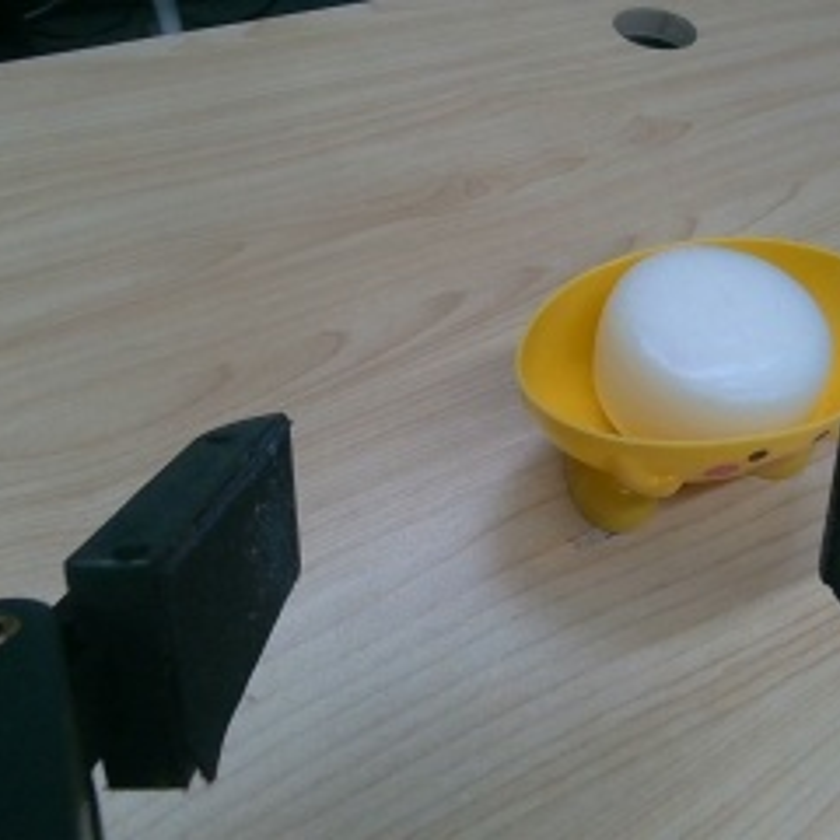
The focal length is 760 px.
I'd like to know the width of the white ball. 2.5 in
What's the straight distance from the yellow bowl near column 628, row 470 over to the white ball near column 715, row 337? 1.7 in
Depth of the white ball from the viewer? 8.1 in
